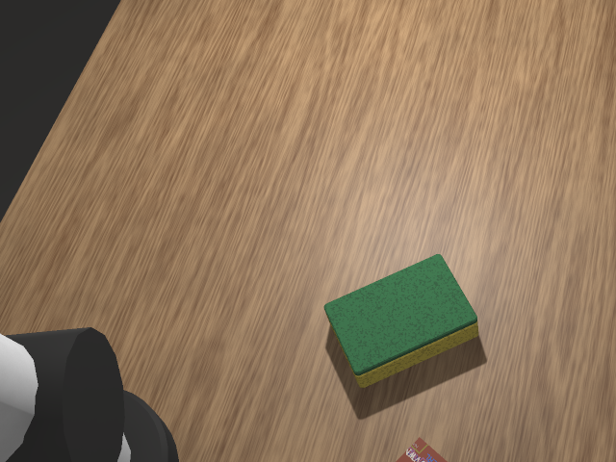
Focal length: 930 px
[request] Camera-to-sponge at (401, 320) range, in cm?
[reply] About 72.7 centimeters from the camera.
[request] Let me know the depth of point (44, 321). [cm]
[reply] 82.9 centimeters or so.
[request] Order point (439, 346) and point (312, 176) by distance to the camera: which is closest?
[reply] Pretty sure it's point (439, 346).
